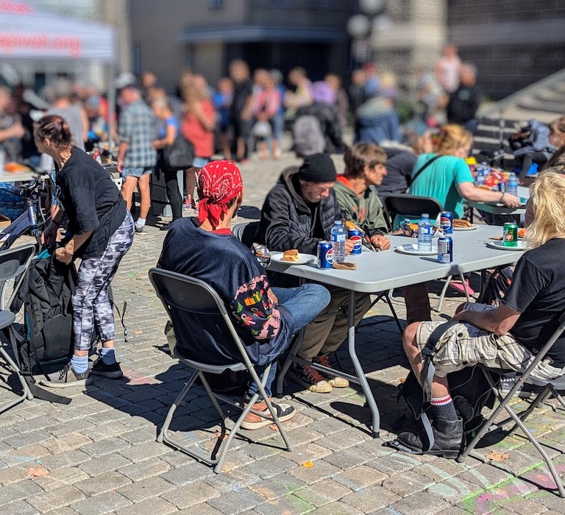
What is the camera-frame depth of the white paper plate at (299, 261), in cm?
520.3
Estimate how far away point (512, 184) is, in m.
7.957
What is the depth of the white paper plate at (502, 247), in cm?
571.9
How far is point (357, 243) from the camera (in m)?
5.473
